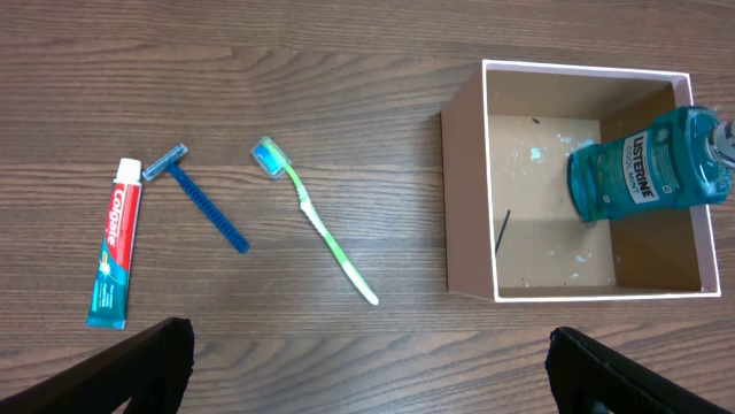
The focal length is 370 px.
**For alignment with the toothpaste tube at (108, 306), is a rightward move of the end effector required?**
Nope.

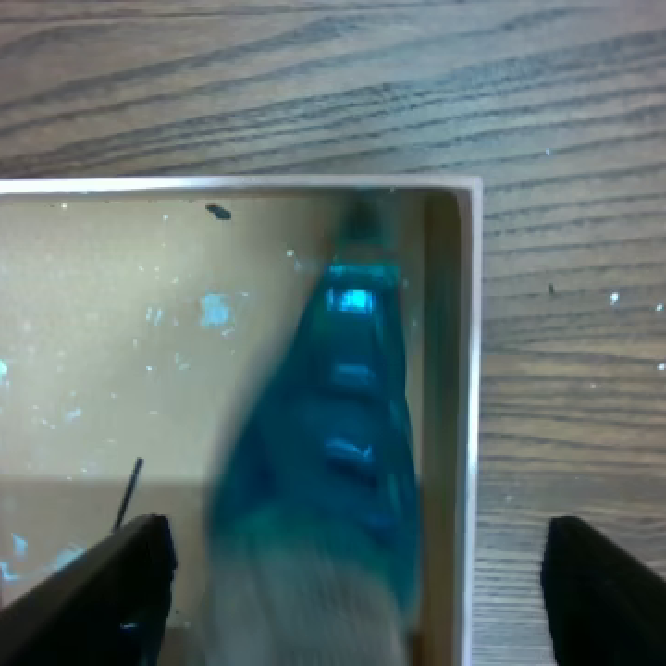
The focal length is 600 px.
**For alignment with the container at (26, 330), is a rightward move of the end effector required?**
Nope.

